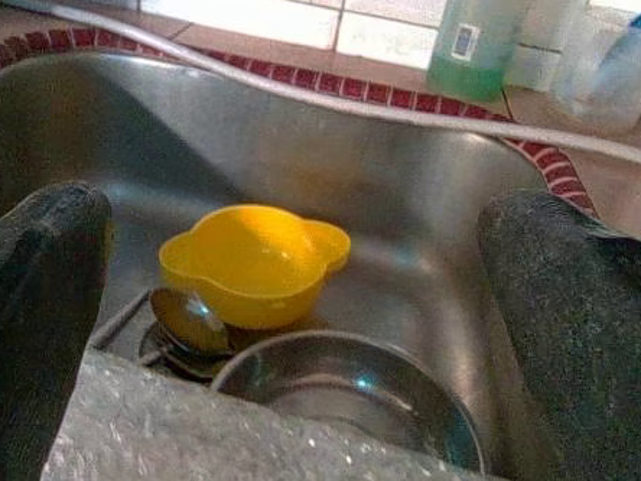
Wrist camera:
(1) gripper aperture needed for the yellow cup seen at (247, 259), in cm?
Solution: The yellow cup seen at (247, 259): about 10.8 cm.
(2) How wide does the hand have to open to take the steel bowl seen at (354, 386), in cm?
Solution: 5.6 cm wide.
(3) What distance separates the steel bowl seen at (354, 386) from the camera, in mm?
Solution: I'd say 390 mm.
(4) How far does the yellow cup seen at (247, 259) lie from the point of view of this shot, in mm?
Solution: About 442 mm.
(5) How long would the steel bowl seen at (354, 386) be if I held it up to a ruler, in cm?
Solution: Approximately 14.7 cm.
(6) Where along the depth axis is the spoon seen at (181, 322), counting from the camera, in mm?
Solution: Roughly 416 mm from the viewpoint.
